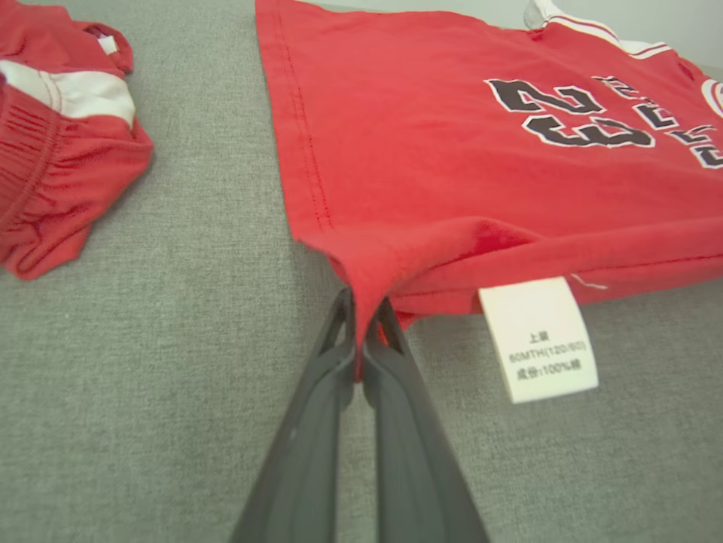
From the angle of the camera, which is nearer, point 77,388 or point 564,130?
point 77,388

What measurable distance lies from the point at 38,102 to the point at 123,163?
0.108ft

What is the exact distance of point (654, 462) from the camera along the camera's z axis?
142 mm

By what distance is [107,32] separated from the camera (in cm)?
19.7

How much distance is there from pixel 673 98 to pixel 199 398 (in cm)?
39.2

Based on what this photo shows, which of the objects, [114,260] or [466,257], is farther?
[114,260]

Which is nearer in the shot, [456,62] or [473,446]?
[473,446]

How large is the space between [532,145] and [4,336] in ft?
0.811

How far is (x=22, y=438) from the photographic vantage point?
0.106m

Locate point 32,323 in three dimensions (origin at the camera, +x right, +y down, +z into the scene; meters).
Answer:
(-0.112, 0.018, 0.120)

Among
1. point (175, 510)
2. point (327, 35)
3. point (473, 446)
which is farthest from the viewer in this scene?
point (327, 35)

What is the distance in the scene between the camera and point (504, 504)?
0.408 ft

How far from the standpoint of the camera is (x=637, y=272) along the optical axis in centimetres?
12.1

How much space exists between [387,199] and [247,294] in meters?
0.075

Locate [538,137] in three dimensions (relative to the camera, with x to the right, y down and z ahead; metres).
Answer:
(0.100, -0.076, 0.207)

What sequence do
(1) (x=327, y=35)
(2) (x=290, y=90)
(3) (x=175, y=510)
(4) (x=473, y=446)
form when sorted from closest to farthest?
(3) (x=175, y=510), (4) (x=473, y=446), (2) (x=290, y=90), (1) (x=327, y=35)

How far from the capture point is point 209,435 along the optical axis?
4.57 inches

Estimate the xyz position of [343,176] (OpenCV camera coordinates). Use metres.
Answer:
(-0.009, -0.045, 0.171)

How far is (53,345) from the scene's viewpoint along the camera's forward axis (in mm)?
118

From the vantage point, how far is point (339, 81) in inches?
8.37

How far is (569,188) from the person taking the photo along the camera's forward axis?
0.619 ft

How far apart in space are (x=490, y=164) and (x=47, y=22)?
0.229 meters
